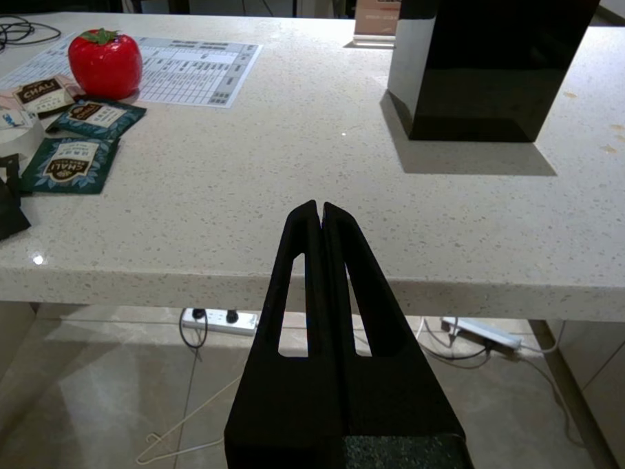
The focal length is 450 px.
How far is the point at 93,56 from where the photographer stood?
0.463 metres

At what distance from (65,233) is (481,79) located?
0.395m

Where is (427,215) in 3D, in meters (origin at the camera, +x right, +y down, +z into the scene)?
(0.095, -0.016, 0.379)

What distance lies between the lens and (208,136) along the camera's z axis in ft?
1.508

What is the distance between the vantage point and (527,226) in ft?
1.232

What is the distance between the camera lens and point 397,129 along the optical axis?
0.495 meters

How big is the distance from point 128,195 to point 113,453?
39.85 inches

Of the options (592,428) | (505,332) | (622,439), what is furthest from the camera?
(505,332)

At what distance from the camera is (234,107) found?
1.690ft

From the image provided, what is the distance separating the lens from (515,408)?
121.8 cm

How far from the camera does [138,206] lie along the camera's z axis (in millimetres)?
358

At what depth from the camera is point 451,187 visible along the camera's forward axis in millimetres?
414

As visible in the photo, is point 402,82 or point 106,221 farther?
point 402,82

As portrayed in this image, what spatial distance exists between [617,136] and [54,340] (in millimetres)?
1454

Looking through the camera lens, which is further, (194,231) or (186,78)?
(186,78)

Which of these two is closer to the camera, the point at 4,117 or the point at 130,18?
the point at 4,117

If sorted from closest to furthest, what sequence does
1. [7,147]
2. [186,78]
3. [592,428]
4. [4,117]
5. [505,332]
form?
[7,147] → [4,117] → [186,78] → [592,428] → [505,332]

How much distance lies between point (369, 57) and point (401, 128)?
21.6 cm

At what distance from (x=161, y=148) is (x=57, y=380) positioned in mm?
1108

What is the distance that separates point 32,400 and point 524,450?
1.327 metres

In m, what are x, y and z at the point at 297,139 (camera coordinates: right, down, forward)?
(-0.017, -0.100, 0.466)

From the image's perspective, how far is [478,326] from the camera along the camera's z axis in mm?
1376

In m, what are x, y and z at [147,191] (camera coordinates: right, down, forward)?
(-0.143, -0.037, 0.375)
